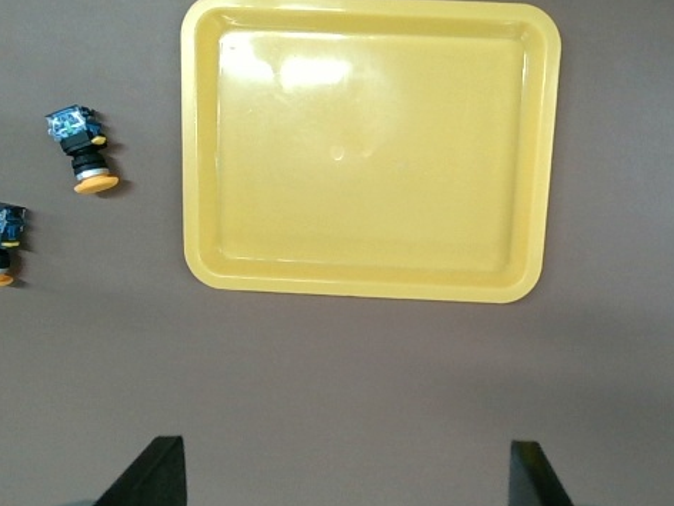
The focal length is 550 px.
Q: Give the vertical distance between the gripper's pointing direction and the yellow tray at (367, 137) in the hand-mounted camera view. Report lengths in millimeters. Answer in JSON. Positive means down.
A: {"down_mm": -124}
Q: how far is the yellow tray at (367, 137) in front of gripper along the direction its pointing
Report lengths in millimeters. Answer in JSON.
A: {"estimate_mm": 378}
